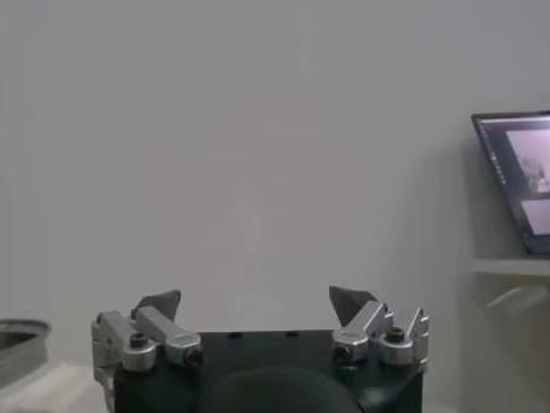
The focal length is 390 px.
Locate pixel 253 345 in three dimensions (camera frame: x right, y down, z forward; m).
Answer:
(-0.009, 0.057, 0.160)

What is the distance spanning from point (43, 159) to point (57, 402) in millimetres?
498

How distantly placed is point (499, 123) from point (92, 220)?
28.19 inches

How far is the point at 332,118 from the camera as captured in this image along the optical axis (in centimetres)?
70.6

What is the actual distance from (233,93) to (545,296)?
1.867ft

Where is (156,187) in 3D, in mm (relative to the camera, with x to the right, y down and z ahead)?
(-197, -30, 640)

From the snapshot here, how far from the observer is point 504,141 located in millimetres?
704

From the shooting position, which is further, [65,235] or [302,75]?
[302,75]

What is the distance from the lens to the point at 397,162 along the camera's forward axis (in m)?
0.718

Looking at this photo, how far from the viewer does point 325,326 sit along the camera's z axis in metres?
0.663

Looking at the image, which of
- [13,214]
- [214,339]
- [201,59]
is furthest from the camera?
[201,59]

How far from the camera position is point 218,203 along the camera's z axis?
2.154 feet

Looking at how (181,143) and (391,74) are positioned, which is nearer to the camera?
(181,143)

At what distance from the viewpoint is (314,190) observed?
68.8 cm

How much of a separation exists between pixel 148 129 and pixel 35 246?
262mm

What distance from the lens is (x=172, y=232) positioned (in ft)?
2.094

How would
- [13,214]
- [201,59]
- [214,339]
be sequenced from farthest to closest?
[201,59] → [13,214] → [214,339]

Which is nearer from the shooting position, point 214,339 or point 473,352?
point 214,339

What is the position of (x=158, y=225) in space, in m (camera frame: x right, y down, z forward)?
(-0.193, 0.031, 0.635)

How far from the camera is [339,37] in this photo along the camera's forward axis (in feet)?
2.378

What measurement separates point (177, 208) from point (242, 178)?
0.121m

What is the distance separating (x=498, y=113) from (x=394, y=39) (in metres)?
0.227

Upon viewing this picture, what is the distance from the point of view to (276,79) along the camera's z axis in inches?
27.35
